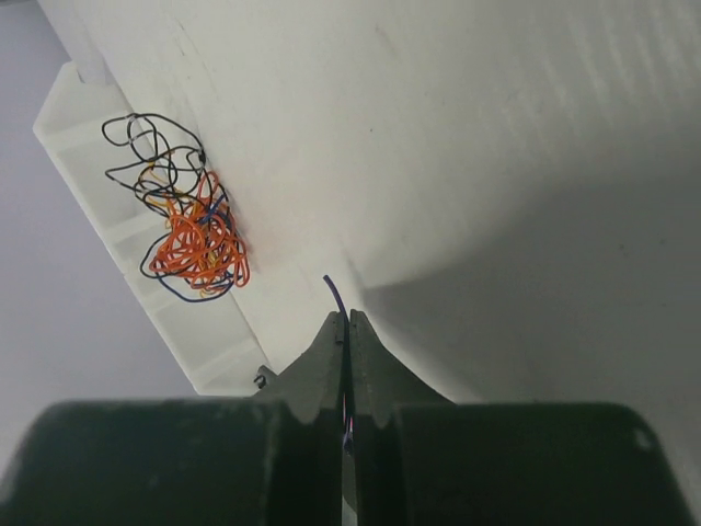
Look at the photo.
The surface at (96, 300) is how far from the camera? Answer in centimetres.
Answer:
I'd estimate 74.6 centimetres.
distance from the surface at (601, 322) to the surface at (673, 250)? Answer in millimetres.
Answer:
About 21 millimetres, straight-line.
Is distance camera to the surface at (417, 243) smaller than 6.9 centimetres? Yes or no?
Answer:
no
